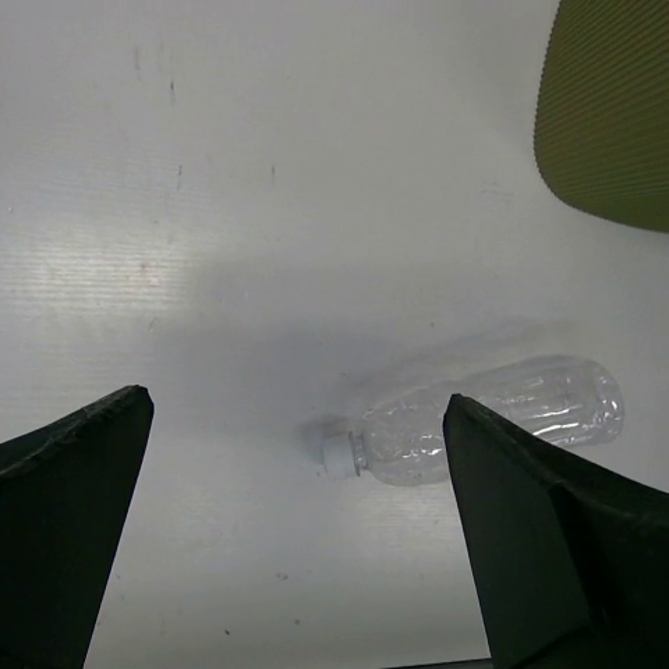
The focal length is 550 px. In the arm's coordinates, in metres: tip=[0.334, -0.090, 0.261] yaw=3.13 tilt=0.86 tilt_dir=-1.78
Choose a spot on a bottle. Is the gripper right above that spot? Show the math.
Bottle: at (560, 397)
Where the gripper would land: (232, 346)
Error right in the image ≈ 0.250 m
Error up in the image ≈ -0.039 m
Image right, in the arm's axes = (cos(yaw), sin(yaw)) = (cos(3.13), sin(3.13)) = (-1.000, 0.012)
Image up, in the arm's axes = (-sin(yaw), cos(yaw)) = (-0.012, -1.000)
Move = error right * image right + error up * image up = 0.250 * (-1.000, 0.012) + (-0.039) * (-0.012, -1.000) = (-0.250, 0.042) m
New position = tip + move = (0.334, -0.090) + (-0.250, 0.042) = (0.084, -0.048) m
Distance to move = sqrt((-0.250)^2 + 0.042^2) = 0.254 m
Lined up (within 0.02 m)? 0.254 >= 0.02, so no
